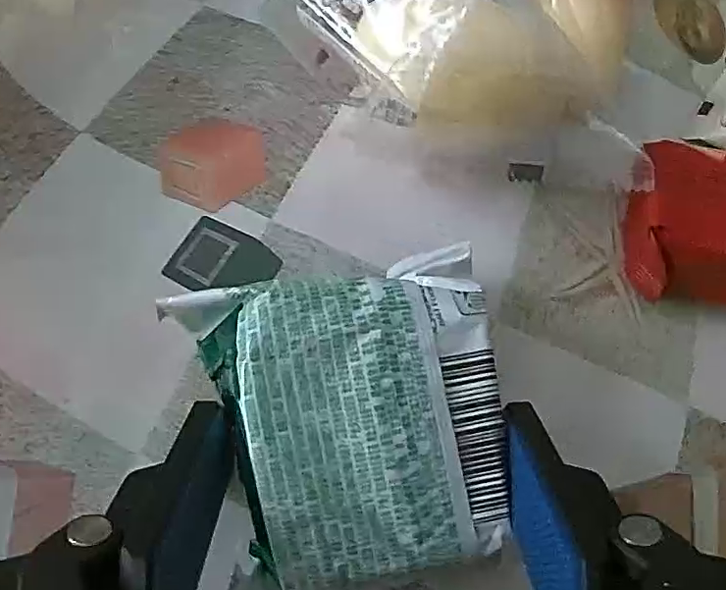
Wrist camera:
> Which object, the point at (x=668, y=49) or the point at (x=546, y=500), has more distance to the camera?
point at (x=668, y=49)
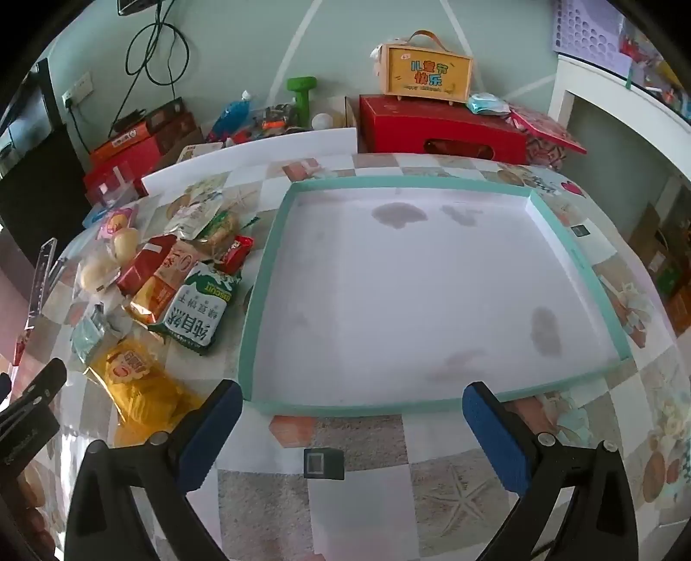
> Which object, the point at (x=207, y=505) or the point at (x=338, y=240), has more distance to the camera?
point at (x=338, y=240)
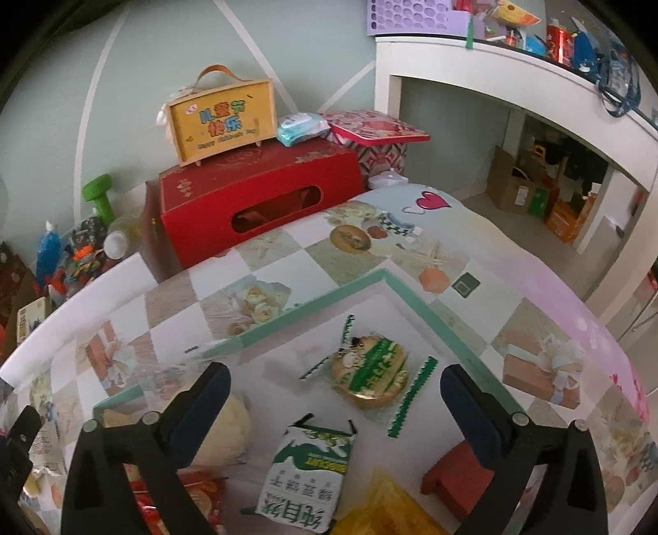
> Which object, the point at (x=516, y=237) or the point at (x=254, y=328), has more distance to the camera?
point at (x=516, y=237)
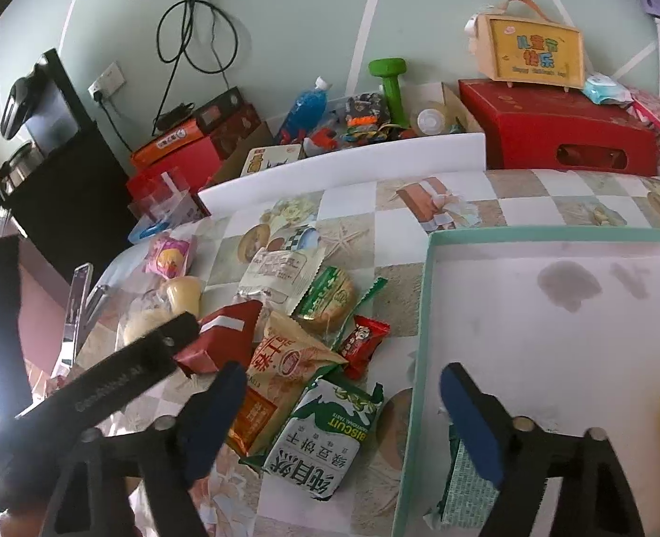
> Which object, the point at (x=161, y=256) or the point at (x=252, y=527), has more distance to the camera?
point at (x=161, y=256)
